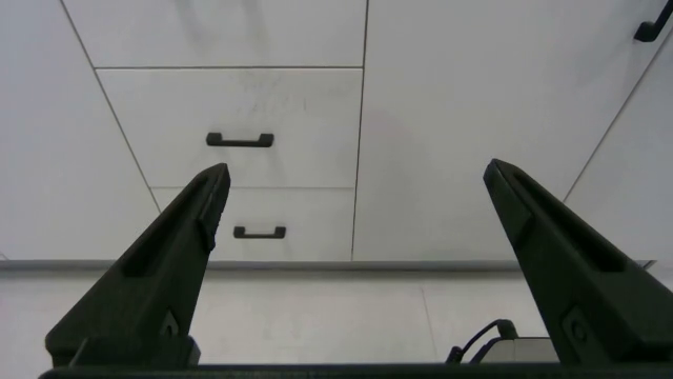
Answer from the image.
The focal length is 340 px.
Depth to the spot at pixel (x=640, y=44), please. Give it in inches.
18.0 in
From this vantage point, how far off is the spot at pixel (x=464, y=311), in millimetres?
780 mm
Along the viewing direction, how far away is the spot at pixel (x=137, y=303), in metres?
0.073 m
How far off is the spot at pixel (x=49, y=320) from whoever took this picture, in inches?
28.9 in
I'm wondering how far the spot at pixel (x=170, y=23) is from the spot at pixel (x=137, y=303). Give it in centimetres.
46.9 cm
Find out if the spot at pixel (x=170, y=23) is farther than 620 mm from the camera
no
